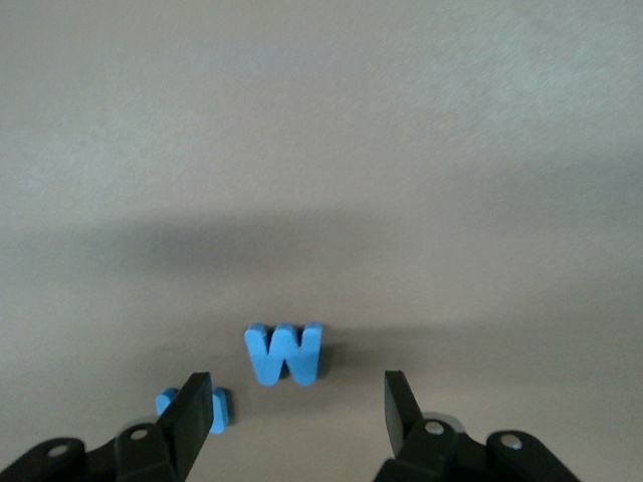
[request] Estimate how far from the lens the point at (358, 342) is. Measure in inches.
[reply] 7.8 in
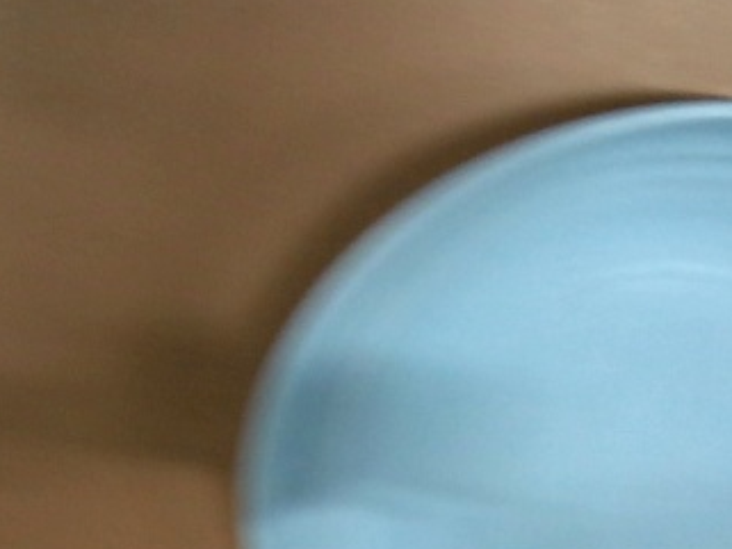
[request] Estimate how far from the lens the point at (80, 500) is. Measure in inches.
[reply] 9.3 in
